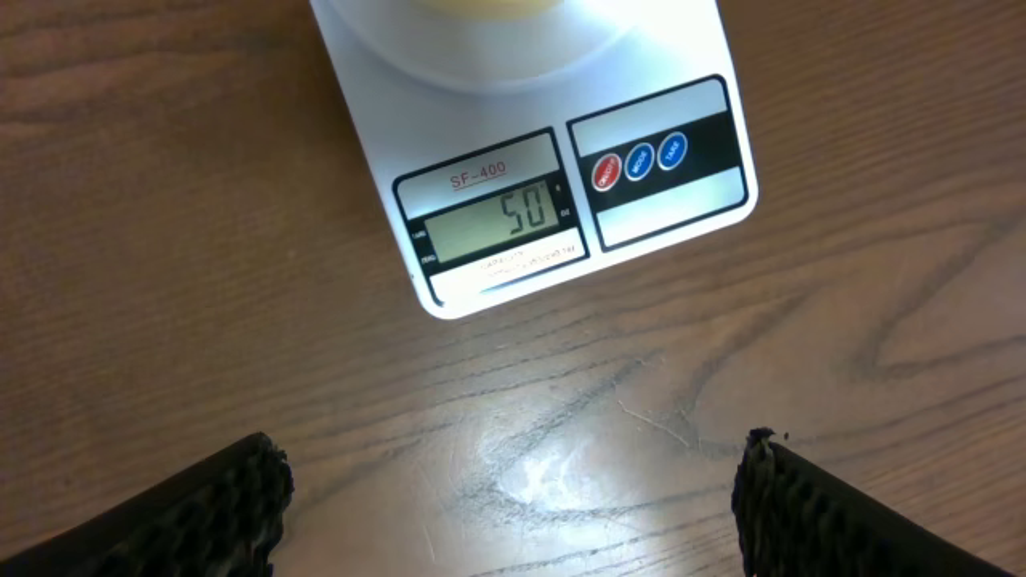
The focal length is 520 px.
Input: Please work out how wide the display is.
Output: 19 mm.
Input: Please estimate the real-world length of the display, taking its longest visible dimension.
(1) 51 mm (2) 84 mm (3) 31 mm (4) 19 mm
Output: 1
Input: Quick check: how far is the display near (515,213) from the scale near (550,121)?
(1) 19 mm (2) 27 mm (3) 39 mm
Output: 3
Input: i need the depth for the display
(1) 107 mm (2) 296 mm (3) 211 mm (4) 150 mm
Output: 3
